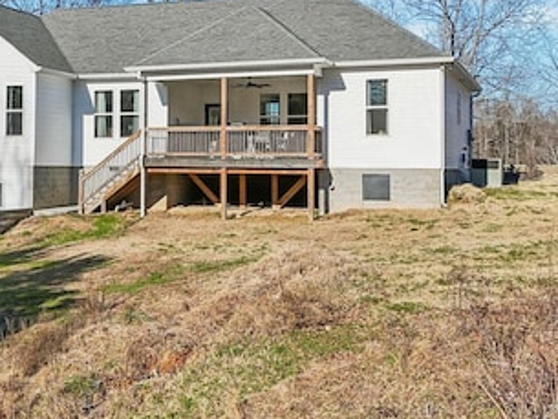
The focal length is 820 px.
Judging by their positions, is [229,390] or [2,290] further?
[2,290]

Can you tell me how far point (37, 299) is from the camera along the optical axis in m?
13.2

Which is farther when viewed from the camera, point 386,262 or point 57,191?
point 57,191

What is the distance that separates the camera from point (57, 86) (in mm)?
22958

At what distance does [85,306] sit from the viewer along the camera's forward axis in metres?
12.3

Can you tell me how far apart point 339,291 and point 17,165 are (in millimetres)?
13190

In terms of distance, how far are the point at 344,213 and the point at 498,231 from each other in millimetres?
4596

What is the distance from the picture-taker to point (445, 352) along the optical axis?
935 cm

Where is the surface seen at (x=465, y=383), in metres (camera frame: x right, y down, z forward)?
(1.80, 1.69, 8.62)

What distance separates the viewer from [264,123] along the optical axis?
2364 cm

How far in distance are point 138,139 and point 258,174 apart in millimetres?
3574

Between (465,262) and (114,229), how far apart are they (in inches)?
364

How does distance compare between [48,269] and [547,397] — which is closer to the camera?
[547,397]

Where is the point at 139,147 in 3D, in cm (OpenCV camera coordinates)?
(-386, -172, 2255)

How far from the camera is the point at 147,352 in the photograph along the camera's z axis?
10.3 metres

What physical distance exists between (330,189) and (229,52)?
4.49 m

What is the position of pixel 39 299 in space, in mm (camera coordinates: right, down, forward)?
(-3895, 1472, 13170)

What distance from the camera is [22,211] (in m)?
21.7

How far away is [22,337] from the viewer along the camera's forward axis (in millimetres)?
11098

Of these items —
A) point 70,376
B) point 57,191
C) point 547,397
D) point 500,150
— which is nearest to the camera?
point 547,397

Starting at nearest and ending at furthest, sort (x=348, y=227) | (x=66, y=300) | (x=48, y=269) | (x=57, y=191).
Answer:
1. (x=66, y=300)
2. (x=48, y=269)
3. (x=348, y=227)
4. (x=57, y=191)

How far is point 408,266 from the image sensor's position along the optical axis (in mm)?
13891

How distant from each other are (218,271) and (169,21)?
14077 mm
